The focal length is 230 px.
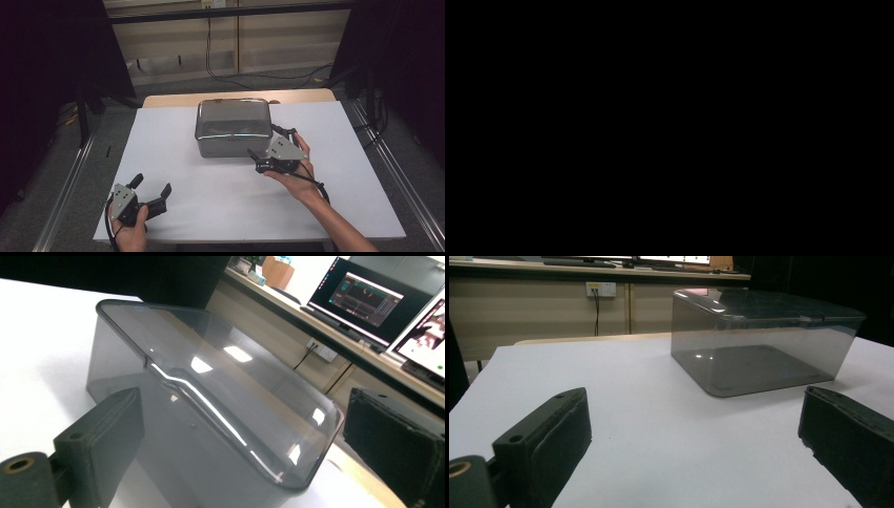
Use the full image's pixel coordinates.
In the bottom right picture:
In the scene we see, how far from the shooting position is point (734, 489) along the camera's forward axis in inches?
6.70

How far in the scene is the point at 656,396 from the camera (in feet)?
0.900

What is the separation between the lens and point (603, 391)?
0.277 meters

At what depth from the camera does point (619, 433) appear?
21.6cm

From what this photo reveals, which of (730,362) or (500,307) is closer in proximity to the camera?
(730,362)

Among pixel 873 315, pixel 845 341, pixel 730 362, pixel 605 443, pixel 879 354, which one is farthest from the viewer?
pixel 873 315

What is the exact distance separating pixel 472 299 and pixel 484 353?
293 mm

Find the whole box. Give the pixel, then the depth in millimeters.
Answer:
(764,346), 260 millimeters

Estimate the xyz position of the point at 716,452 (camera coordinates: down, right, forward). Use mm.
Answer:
(63, 40, 202)

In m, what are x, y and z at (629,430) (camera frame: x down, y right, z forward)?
(0.047, -0.040, 0.220)

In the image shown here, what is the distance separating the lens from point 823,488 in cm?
17.6

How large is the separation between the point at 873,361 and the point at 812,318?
0.277m

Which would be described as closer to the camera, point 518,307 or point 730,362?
point 730,362

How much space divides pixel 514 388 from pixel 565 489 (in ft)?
0.561

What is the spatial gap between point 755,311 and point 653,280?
4.233 ft

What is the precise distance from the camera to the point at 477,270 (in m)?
1.109

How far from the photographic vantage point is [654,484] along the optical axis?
17.0cm

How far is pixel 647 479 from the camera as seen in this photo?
174mm
